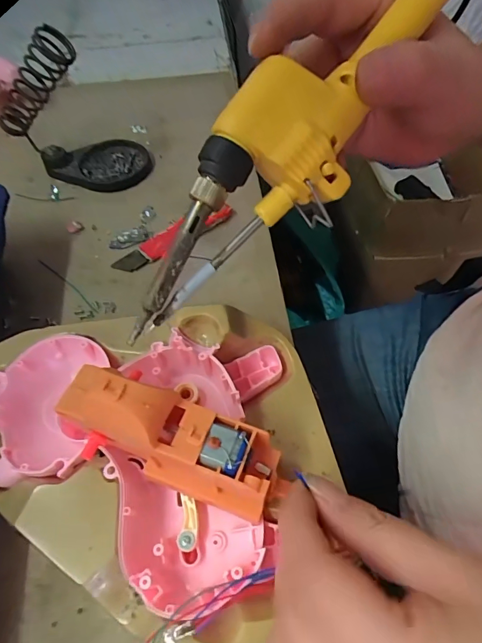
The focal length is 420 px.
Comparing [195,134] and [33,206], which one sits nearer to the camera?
[33,206]

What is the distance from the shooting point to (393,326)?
1.215 feet

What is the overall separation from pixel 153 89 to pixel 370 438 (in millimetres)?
427

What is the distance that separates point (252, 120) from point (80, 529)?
178 millimetres

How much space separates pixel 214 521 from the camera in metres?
0.19

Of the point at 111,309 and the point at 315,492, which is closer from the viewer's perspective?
the point at 315,492

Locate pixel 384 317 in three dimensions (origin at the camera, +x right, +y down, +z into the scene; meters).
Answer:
(0.135, -0.004, 0.386)

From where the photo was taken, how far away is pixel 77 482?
18.8cm

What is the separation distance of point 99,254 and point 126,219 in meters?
0.04

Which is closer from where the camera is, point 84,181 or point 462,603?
point 462,603

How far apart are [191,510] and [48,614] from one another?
92 millimetres

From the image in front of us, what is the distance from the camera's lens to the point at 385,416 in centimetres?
33.3

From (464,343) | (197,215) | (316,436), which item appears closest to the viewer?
(197,215)

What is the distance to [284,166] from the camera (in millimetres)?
146

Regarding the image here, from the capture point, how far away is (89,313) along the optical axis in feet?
0.99

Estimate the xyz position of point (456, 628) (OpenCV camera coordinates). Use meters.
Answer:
(0.057, 0.081, 0.109)

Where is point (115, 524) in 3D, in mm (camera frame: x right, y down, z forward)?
(-54, 88, 181)

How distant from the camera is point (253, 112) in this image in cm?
14.7

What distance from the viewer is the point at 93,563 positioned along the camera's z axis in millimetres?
172

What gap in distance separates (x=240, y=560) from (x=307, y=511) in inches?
2.37

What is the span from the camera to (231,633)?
0.16 m

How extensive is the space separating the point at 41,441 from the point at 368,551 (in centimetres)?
17.6

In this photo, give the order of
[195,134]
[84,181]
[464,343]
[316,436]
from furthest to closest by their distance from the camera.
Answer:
[195,134]
[84,181]
[464,343]
[316,436]
